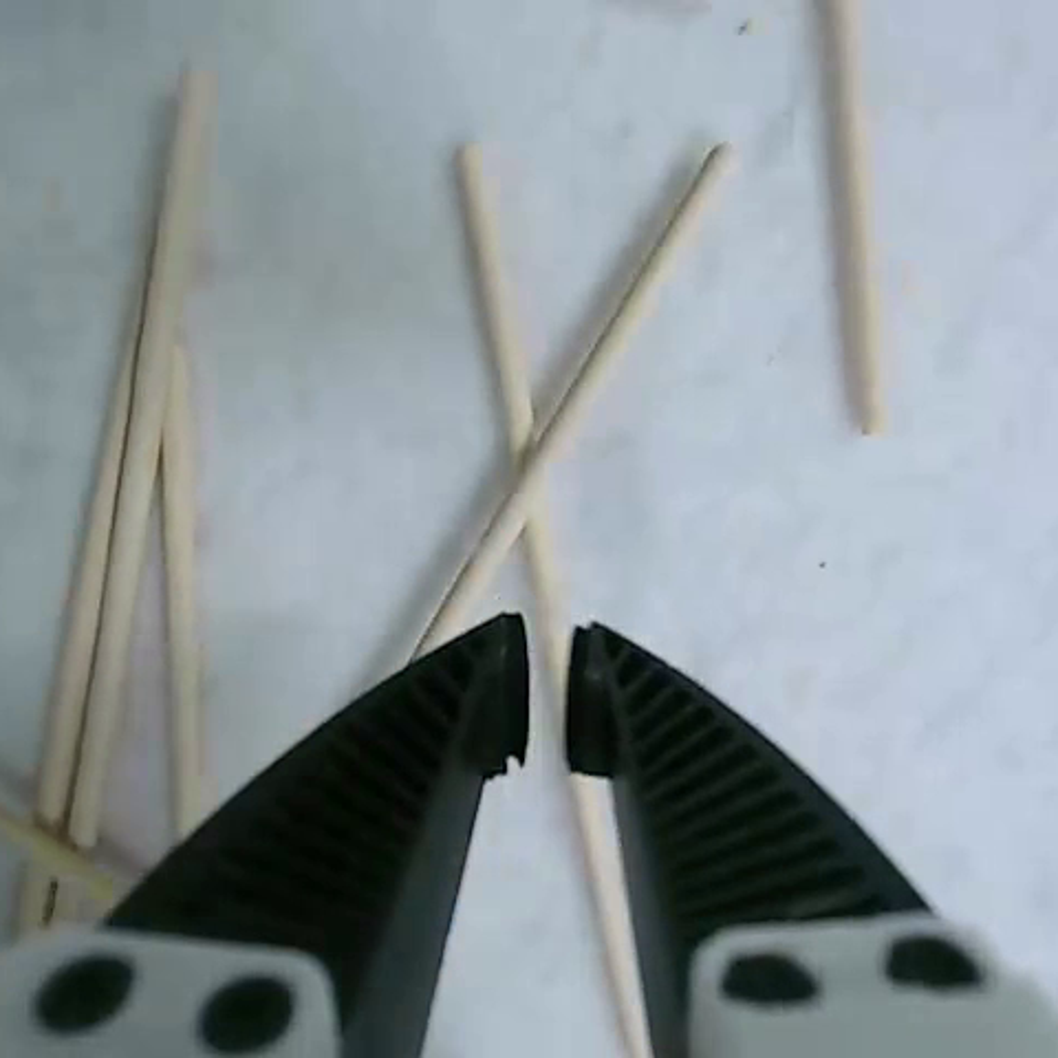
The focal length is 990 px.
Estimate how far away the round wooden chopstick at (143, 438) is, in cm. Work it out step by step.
Physical size ≈ 14.6 cm
Endpoints: (79, 847), (201, 74)
Size in the image = √((201 − 79)² + (847 − 74)²) = 783 px
Depth = focal length × physical size ÷ size in the image = 990 × 14.6 ÷ 783 = 18.5 cm
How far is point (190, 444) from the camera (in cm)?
18.3
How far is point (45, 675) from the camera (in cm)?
19.0
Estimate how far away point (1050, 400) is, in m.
0.186
